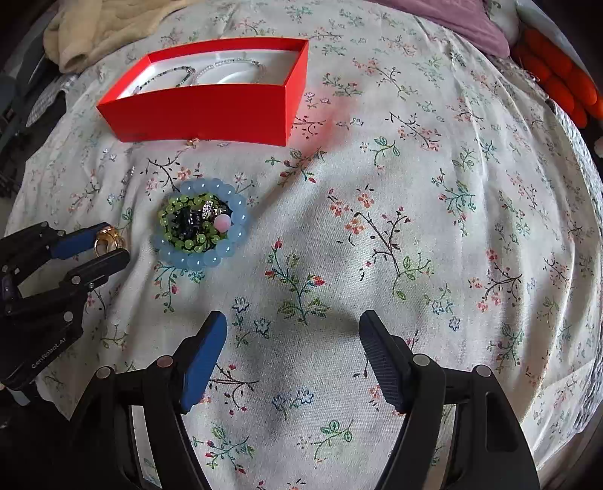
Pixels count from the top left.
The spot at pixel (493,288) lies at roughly five inches from the camera.
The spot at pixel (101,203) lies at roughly six inches from the camera.
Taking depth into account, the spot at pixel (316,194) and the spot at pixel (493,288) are six inches apart.
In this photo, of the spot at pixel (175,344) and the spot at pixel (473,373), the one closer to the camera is the spot at pixel (473,373).
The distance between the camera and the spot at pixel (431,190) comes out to six inches.
